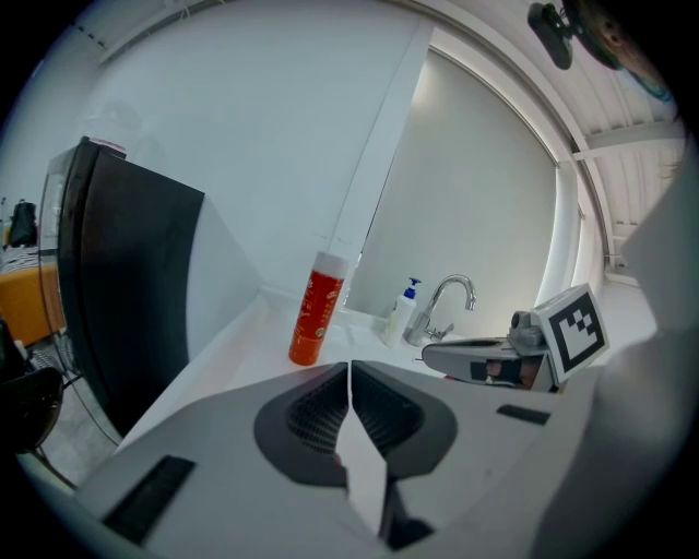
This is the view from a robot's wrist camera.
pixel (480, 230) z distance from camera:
0.698m.
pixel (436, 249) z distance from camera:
0.681m.
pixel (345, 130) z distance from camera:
0.391m.
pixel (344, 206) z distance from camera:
0.441m.
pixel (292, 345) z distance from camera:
0.277m.
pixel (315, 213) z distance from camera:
0.436m.
